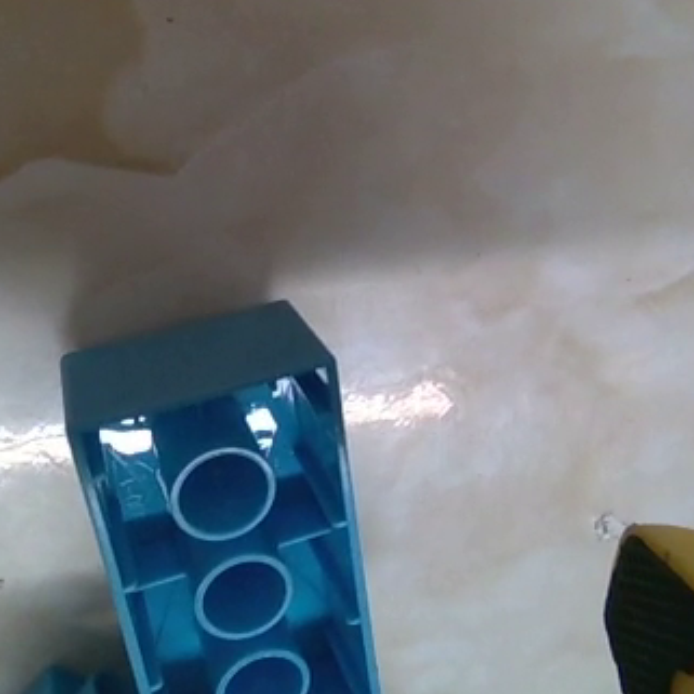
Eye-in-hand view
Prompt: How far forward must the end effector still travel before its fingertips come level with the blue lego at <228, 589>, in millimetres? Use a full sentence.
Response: In the gripper's forward direction, the gap from the tips to the blue lego at <228, 589> measures 10 mm.

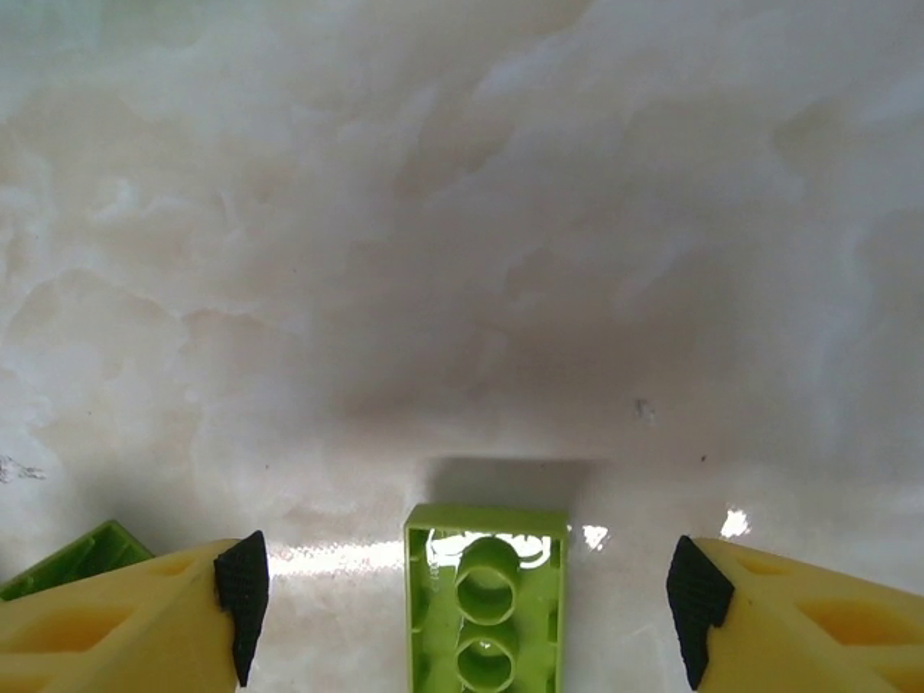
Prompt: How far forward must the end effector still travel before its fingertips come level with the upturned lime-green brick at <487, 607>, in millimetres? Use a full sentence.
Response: In the gripper's forward direction, the gap from the tips to the upturned lime-green brick at <487, 607> measures 13 mm.

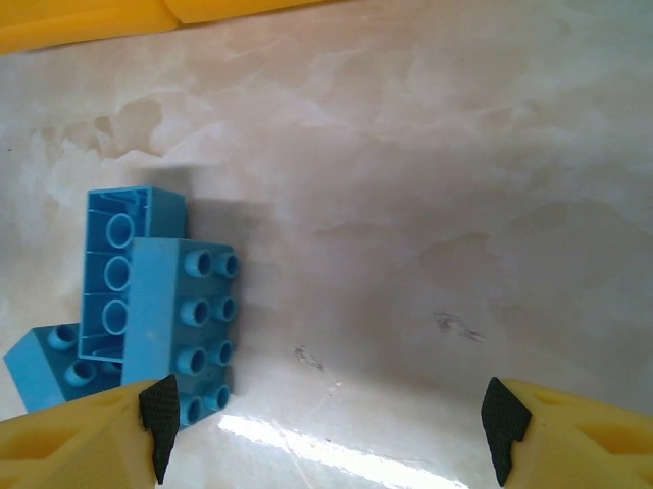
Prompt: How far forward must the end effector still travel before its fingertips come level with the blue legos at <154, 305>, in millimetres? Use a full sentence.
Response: In the gripper's forward direction, the gap from the tips to the blue legos at <154, 305> measures 40 mm.

